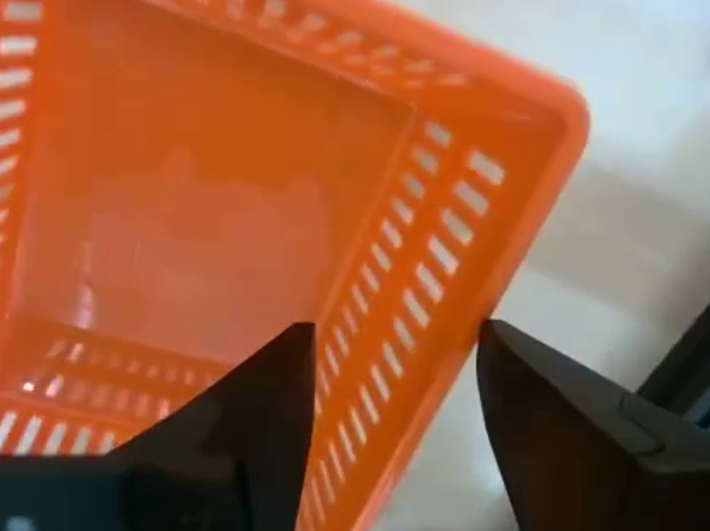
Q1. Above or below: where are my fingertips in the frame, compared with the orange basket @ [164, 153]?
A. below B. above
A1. A. below

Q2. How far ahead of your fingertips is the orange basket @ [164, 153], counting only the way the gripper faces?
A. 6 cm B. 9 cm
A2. A. 6 cm

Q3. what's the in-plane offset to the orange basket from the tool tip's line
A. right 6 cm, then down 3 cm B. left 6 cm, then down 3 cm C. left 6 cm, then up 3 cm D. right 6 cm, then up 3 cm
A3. C. left 6 cm, then up 3 cm

